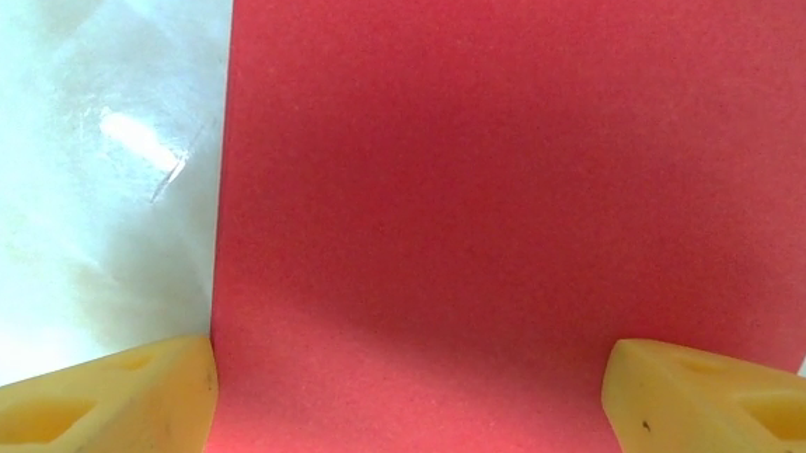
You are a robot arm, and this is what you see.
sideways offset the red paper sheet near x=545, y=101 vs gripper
Right by 18 millimetres
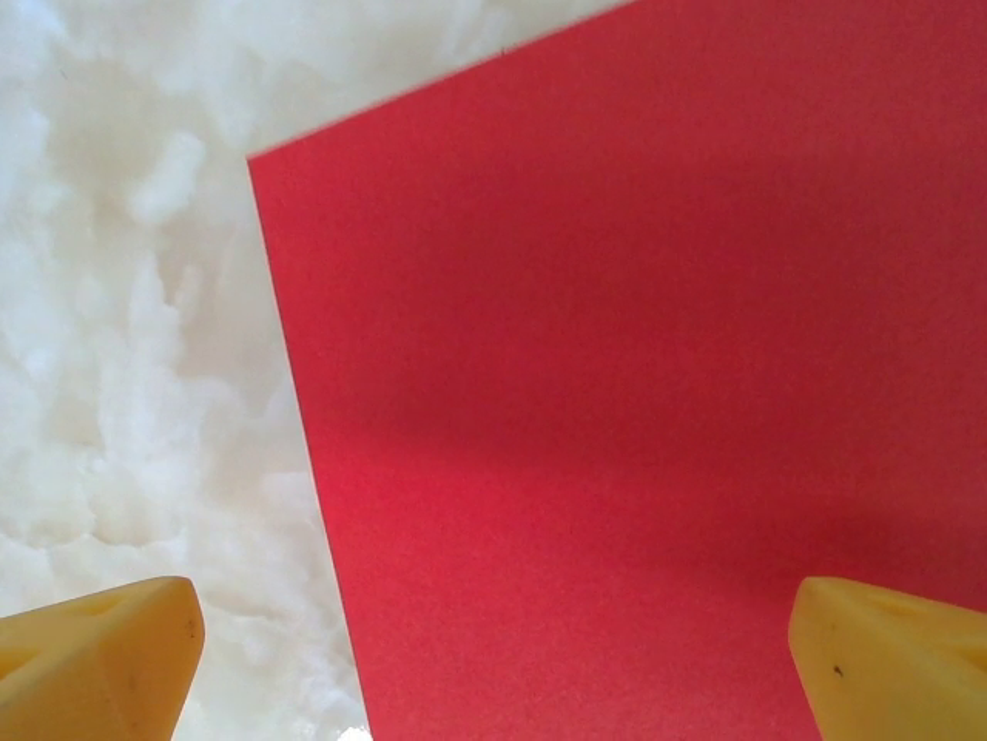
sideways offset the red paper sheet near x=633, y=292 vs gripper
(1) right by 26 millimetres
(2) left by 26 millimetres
1
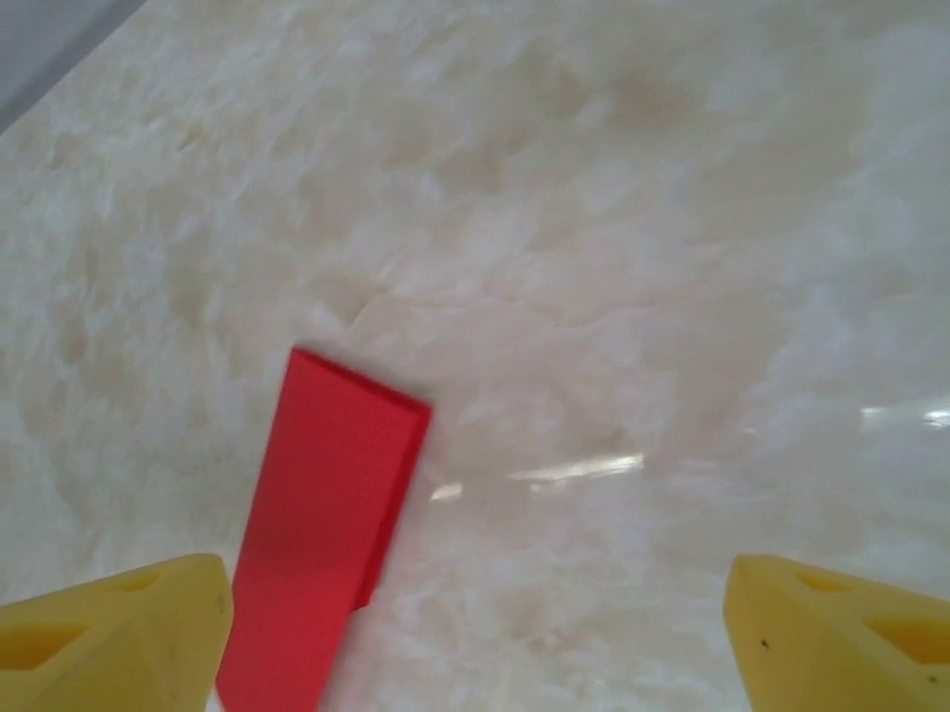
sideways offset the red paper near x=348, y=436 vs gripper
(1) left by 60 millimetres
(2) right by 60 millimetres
1
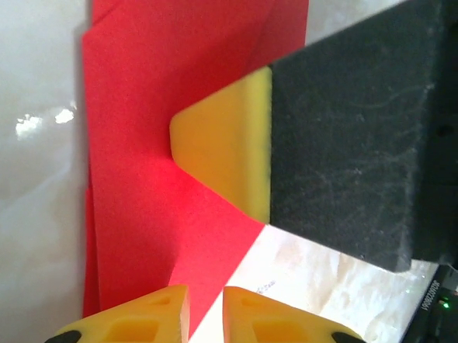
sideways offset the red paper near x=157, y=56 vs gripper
Left by 15 millimetres
